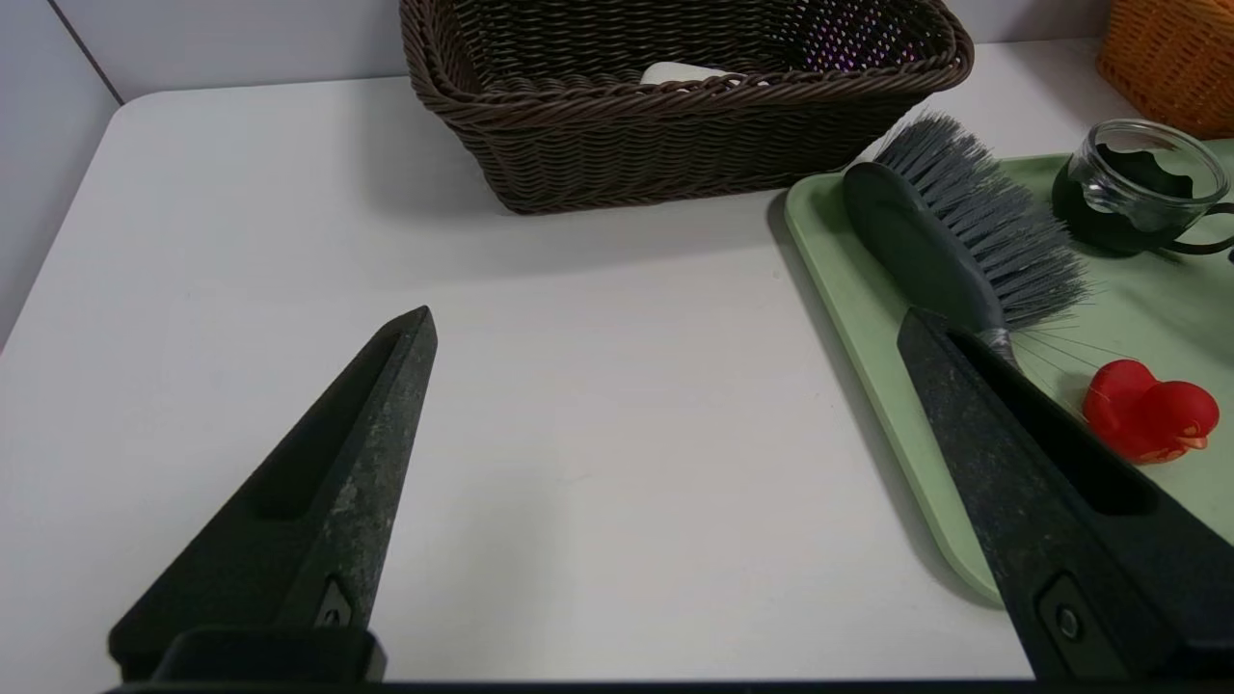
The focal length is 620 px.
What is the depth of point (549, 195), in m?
0.357
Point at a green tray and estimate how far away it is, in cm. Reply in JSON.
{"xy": [1154, 319], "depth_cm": 34.5}
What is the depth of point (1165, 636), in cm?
6.1
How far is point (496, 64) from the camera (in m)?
0.436
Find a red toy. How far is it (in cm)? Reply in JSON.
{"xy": [1150, 417], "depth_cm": 28.0}
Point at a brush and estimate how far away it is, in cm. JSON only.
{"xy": [966, 239], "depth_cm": 32.6}
